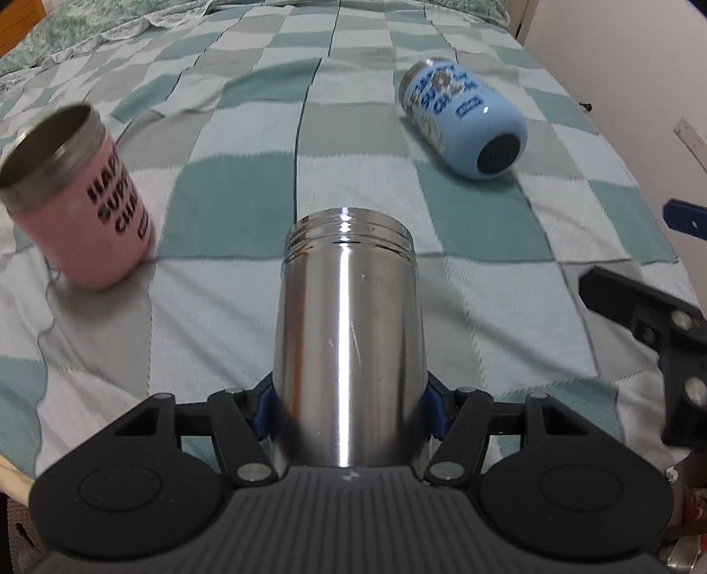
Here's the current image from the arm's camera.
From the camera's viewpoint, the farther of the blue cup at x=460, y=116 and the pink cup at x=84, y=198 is the blue cup.
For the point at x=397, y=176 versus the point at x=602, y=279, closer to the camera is the point at x=602, y=279.
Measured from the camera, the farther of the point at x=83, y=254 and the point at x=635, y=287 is the point at x=83, y=254.
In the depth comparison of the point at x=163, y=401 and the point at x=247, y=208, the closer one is the point at x=163, y=401.
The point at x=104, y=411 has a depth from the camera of 0.14 metres.
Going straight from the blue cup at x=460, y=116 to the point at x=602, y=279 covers 0.18 metres.
